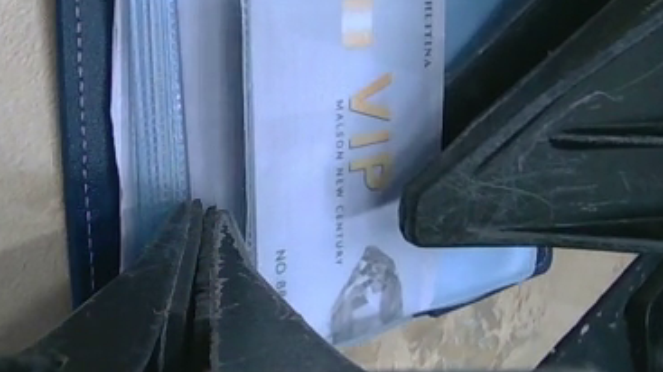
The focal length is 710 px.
[request] Please estimate the fingertips' distance from the protruding VIP card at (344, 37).
[reply] About 4.9 cm from the protruding VIP card.
